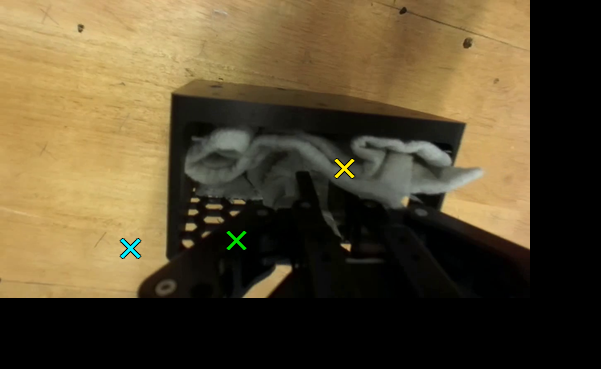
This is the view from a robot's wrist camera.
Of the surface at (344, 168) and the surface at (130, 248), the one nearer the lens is the surface at (344, 168).
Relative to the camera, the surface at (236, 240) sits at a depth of 102 mm.
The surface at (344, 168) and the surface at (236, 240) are 62 mm apart.
